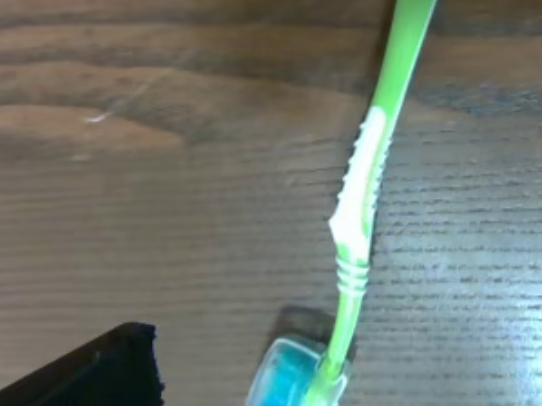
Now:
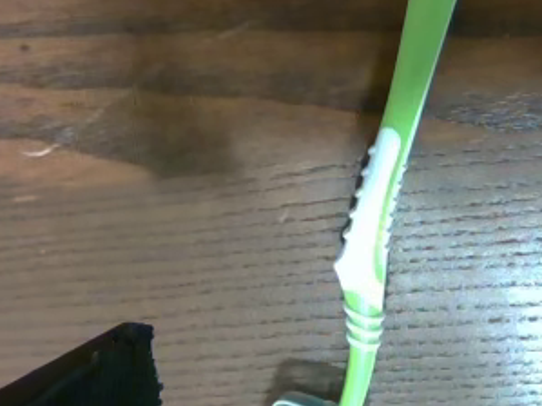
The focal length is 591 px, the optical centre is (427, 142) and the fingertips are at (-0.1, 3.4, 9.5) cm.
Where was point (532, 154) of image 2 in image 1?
[498, 136]
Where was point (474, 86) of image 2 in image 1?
[451, 76]
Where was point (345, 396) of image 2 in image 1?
[334, 337]
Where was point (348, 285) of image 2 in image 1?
[340, 239]
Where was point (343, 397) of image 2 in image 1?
[332, 339]
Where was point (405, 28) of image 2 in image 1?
[392, 26]
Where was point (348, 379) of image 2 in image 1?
[337, 322]
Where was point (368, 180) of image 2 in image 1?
[358, 152]
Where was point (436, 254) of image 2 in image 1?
[416, 219]
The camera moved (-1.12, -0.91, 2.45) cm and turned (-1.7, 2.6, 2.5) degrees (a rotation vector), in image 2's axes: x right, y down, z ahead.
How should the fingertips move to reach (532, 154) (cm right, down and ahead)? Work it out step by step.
In image 1: (498, 136)
Lens distortion: small
Without the rotation = (498, 136) rotated by (1.7, -2.6, -2.5) degrees = (470, 116)
Shift in x = 470 - 532 = -62 px
Pixels from centre = 470 - 427 = 43 px
Depth = (focal length · move right - pixels from centre · move ahead) / shift = (591 · (-1.12) - 43 · 2.45) / (-62) = (-661.92 - 105.35) / (-62) = -767.27 / (-62) = 12.4 cm
Right of the camera = (x - centre x) · depth / focal length = (532 - 427) · 12.4 / 591 = 2.2 cm
Down from the camera = (y - centre y) · depth / focal length = (154 - 142) · 12.4 / 591 = 0.3 cm
From the fingertips = (right, down, depth) - fingertips = (2.2, 0.3, 12.4) - (-0.1, 3.4, 9.5) = (2.3, -3.1, 2.9) cm
Would closing now pinch that exact spot? no
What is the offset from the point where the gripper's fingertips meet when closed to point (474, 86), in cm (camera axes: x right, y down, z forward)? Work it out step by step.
In image 1: (451, 76)
Lens distortion: small
Without the rotation = (451, 76) rotated by (1.7, -2.6, -2.5) degrees = (421, 58)
Shift in x = 421 - 474 = -53 px
Pixels from centre = 421 - 427 = -6 px
Depth = (focal length · move right - pixels from centre · move ahead) / shift = (591 · (-1.12) - (-6) · 2.45) / (-53) = (-661.92 - (-14.7)) / (-53) = -647.22 / (-53) = 12.2 cm
Right of the camera = (x - centre x) · depth / focal length = (474 - 427) · 12.2 / 591 = 1.0 cm
Down from the camera = (y - centre y) · depth / focal length = (86 - 142) · 12.2 / 591 = -1.2 cm
From the fingertips = (right, down, depth) - fingertips = (1.0, -1.2, 12.2) - (-0.1, 3.4, 9.5) = (1.1, -4.6, 2.7) cm
Would closing now pinch that exact spot? no
